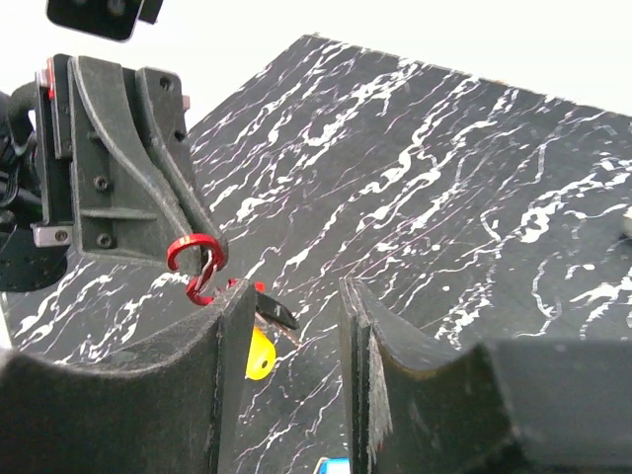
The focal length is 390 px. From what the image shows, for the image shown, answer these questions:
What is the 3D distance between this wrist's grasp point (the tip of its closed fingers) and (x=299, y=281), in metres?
0.29

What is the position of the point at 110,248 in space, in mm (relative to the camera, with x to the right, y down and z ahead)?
(-108, 4, 202)

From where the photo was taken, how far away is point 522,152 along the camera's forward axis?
440 millimetres

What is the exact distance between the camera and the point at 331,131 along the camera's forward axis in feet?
1.86

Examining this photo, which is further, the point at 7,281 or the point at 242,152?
the point at 242,152

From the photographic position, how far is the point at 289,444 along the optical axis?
0.34 meters

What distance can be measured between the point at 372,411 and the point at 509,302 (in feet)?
1.03

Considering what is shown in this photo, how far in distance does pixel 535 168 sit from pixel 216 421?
1.442 feet

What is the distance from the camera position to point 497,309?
1.158ft

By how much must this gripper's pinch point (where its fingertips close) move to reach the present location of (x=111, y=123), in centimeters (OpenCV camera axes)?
(-8.9, -7.2, 3.3)

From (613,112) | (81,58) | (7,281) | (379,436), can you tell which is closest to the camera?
(379,436)

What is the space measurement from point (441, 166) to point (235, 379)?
0.41 m

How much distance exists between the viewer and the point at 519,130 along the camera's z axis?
0.46m

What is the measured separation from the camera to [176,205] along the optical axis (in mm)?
174

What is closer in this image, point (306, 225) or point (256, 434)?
point (256, 434)

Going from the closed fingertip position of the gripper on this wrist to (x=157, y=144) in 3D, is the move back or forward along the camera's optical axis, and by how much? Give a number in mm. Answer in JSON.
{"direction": "forward", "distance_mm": 45}

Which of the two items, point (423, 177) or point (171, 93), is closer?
point (171, 93)

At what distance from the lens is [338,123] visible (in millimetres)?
573

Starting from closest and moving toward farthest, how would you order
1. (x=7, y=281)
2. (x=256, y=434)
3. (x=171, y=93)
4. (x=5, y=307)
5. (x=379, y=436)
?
1. (x=379, y=436)
2. (x=171, y=93)
3. (x=7, y=281)
4. (x=256, y=434)
5. (x=5, y=307)

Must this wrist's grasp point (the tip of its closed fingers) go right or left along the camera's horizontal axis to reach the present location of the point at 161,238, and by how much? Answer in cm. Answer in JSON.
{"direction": "left", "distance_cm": 6.4}

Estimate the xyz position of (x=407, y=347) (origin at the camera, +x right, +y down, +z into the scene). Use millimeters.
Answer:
(18, 21, 78)

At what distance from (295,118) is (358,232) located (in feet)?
0.85

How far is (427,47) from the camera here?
592 millimetres

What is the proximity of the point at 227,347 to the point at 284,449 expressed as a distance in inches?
11.29

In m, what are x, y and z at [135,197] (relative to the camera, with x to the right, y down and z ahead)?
(-0.089, -0.021, 0.190)

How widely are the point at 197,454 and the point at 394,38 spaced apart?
68.0 cm

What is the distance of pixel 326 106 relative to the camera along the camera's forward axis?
23.83 inches
